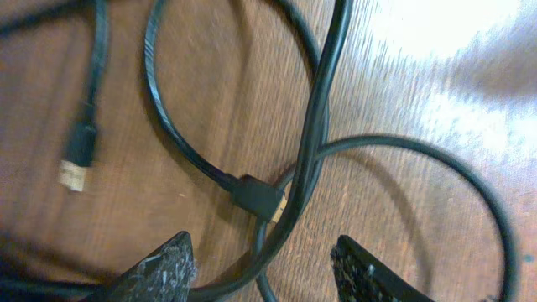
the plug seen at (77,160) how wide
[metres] 0.013
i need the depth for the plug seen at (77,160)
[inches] 5.1
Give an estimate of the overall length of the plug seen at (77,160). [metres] 0.033
